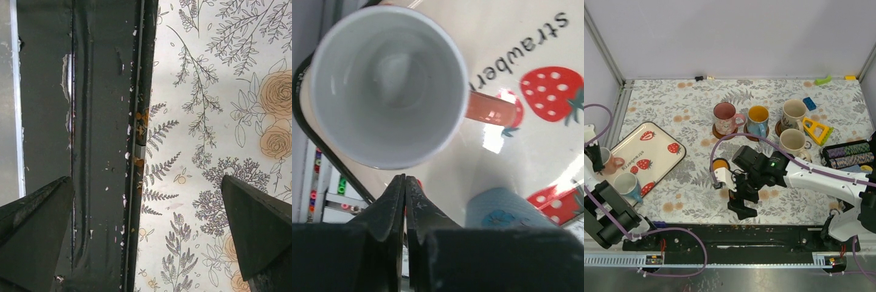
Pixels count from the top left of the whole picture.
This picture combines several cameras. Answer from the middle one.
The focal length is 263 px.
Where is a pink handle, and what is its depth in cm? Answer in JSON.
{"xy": [491, 109], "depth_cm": 23.1}
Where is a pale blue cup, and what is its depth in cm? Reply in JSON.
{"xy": [502, 210], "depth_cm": 20.1}
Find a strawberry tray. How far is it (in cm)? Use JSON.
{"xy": [545, 42], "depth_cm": 21.5}
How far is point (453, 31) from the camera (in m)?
0.22
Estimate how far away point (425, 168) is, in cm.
25.4
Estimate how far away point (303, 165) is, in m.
0.29
